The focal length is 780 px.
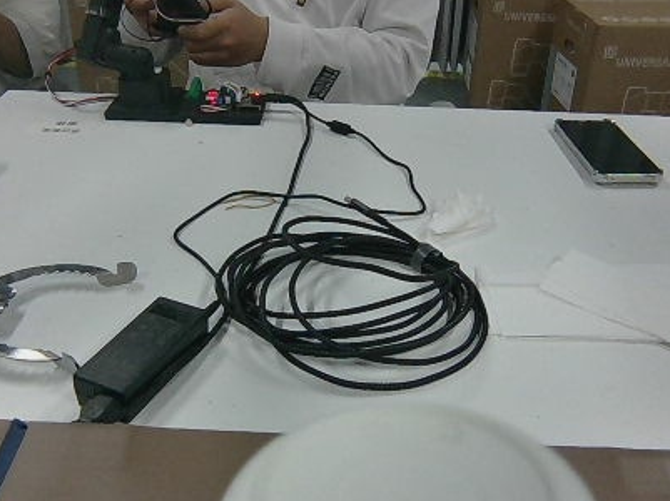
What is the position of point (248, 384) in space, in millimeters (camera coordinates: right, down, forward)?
(-65, 100, 579)

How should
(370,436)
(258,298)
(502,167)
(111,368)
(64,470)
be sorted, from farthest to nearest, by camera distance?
1. (502,167)
2. (258,298)
3. (111,368)
4. (64,470)
5. (370,436)

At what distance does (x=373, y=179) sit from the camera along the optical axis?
866mm

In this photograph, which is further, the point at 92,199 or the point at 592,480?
the point at 92,199

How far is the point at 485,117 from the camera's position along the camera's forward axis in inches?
40.16

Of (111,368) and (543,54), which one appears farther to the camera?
(543,54)

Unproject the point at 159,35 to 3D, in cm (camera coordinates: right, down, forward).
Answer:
(-24.8, -30.3, 110.6)

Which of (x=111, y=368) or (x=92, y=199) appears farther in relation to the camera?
(x=92, y=199)

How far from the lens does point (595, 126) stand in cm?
98.0

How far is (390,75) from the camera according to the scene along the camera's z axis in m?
1.26

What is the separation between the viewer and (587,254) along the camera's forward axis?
2.422ft

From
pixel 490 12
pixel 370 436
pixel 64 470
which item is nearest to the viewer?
pixel 370 436

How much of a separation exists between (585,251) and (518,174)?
0.17m

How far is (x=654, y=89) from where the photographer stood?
7.916 ft

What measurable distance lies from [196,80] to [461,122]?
35.9 cm

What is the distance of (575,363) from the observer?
0.61 metres

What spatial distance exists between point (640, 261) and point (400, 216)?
236 mm

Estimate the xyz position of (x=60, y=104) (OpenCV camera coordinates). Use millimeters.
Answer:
(-359, -192, 1026)

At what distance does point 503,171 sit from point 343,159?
0.18 meters

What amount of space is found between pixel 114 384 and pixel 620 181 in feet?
1.96

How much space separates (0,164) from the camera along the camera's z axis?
2.865 feet

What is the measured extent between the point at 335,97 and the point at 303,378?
734 millimetres

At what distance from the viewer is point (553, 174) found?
88.5 cm
